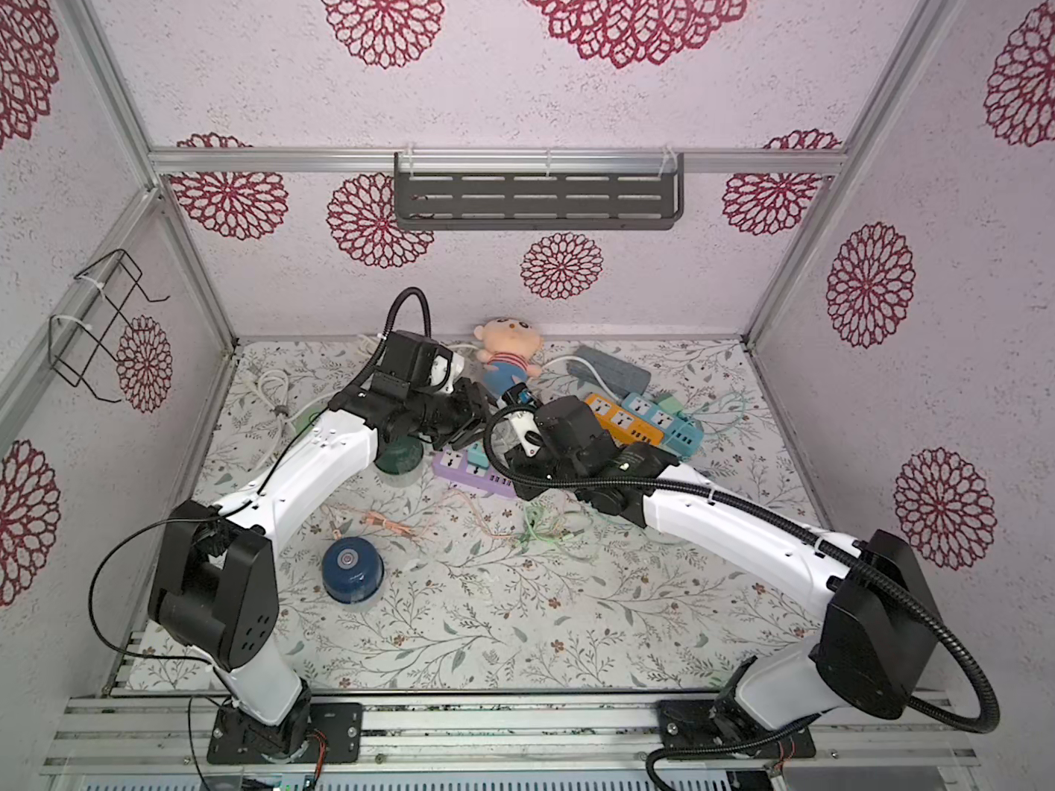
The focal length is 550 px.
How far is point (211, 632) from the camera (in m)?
0.460
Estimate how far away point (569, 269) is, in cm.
115.8
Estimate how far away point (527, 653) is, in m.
0.826
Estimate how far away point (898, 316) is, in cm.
87.3
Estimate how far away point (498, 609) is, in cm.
86.6
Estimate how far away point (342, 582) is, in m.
0.795
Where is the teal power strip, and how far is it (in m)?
(683, 435), 1.043 m
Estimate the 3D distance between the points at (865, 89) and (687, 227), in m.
0.324
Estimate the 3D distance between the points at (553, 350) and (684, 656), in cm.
64.2
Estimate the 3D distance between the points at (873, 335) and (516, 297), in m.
0.650
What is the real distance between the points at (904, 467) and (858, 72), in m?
0.617
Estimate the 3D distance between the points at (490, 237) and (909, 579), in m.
0.852
